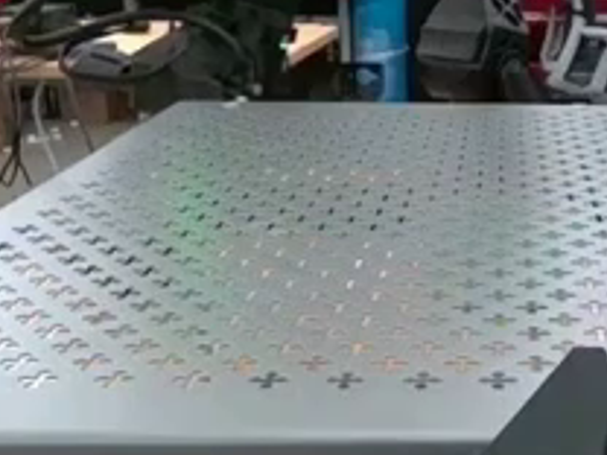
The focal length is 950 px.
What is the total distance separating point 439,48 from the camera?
0.71 metres

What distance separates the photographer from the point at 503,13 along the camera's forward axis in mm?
704

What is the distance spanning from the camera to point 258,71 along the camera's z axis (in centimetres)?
58.1

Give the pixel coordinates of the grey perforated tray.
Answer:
(275, 284)

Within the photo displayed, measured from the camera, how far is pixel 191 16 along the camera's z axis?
0.57 metres
